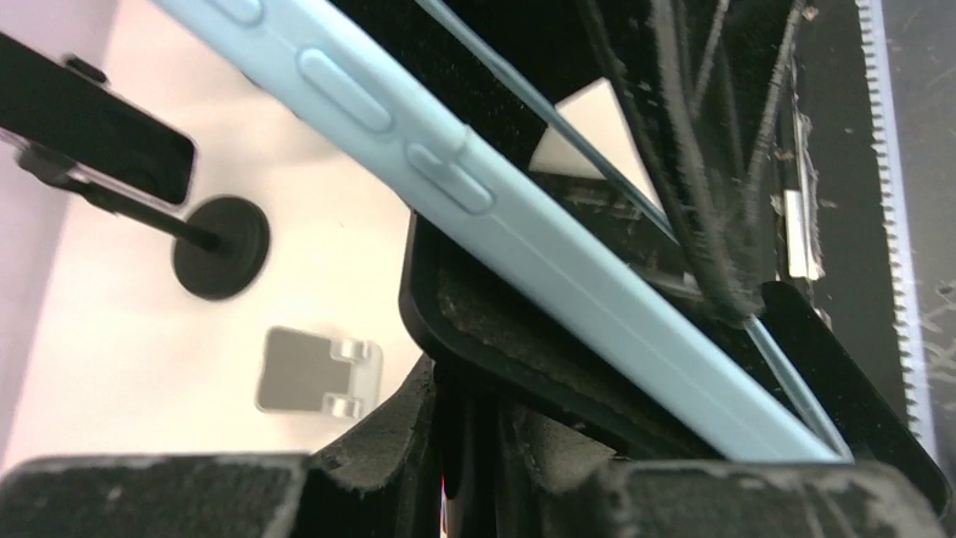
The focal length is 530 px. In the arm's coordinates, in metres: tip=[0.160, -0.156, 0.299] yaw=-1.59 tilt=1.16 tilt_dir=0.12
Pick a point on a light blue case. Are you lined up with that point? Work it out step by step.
Light blue case: pixel (305, 54)
Spot straight below the gripper: (583, 404)
Gap right in the image ≈ 0.008 m (measured parallel to the ground, though from here the point appears left of the landing spot)
Gap up in the image ≈ 0.028 m
Image right, in the arm's axes = (cos(yaw), sin(yaw)) = (cos(-1.59), sin(-1.59)) = (-0.019, -1.000)
Image up, in the arm's axes = (-sin(yaw), cos(yaw)) = (1.000, -0.019)
Move = gap right × image right + gap up × image up = 0.008 × (-0.019, -1.000) + 0.028 × (1.000, -0.019) = (0.028, -0.009) m
Goal = tip + move = (0.160, -0.156) + (0.028, -0.009) = (0.188, -0.165) m
Length of the move = √(0.028² + (-0.009)²) = 0.029 m
Lined up (within 0.02 m)? 0.029 ≥ 0.02, so no
